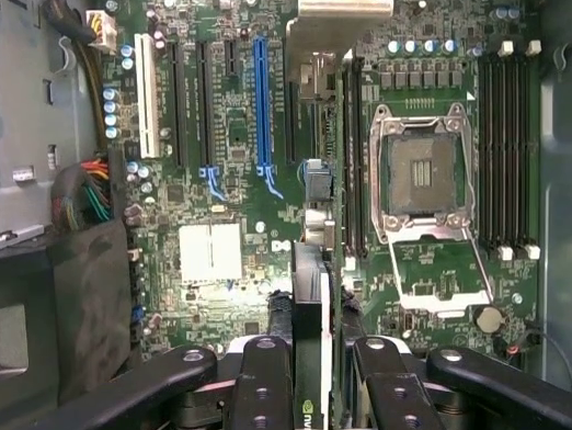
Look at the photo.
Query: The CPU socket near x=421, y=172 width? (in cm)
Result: 7.9
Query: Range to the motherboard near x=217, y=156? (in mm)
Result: 316
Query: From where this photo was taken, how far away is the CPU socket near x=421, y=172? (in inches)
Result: 12.6
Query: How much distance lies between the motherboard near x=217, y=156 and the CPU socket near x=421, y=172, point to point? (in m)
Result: 0.151
